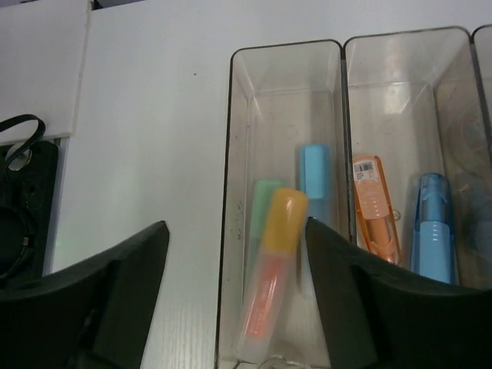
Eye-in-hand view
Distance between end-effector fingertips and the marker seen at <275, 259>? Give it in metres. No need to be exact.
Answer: Approx. 0.07 m.
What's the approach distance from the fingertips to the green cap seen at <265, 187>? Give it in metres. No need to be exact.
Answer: Approx. 0.08 m.
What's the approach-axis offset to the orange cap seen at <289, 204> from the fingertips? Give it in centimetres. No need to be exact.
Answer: Approx. 4 cm.
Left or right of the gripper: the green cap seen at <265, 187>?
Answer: Right.
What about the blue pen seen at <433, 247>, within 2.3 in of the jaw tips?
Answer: No.
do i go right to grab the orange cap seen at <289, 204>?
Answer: Yes.
